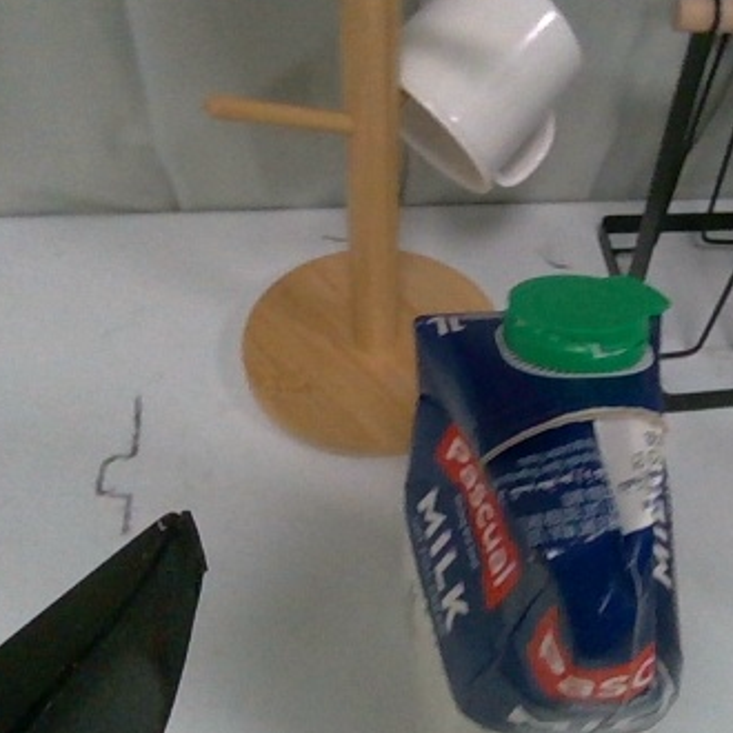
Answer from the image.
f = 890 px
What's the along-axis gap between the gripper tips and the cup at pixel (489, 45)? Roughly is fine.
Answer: Still 27cm.
